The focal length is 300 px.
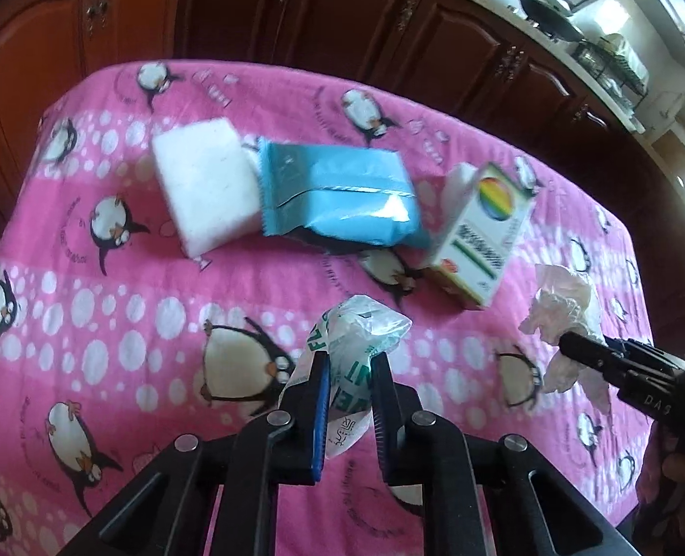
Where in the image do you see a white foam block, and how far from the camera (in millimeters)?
(201, 186), 157 millimeters

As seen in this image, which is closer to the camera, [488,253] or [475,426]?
[475,426]

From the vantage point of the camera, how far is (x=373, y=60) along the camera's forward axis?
862mm

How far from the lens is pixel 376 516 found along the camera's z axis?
122mm

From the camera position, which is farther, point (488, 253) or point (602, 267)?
point (602, 267)

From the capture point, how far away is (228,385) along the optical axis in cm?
13.9

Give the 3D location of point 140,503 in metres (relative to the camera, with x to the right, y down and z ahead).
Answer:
(-0.046, 0.050, 0.042)

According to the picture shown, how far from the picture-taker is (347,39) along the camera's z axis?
0.80m

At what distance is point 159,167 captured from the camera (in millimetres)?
152

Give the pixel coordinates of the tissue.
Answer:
[567,313]

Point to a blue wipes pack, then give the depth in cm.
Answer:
[339,191], 17.0 cm

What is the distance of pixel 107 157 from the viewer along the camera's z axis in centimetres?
16.8

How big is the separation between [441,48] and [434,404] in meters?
1.12

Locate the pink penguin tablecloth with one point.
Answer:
[108,313]

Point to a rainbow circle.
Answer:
[496, 198]

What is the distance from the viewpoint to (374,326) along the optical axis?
11.6 cm

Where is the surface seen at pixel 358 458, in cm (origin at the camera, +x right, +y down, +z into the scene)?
(0.8, 9.4, 13.8)

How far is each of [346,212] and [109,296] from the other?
150 millimetres

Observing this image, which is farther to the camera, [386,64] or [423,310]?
[386,64]

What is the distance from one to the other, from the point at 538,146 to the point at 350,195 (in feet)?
4.62

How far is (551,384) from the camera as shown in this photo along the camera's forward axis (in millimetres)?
181

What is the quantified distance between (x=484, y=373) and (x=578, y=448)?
0.14 metres
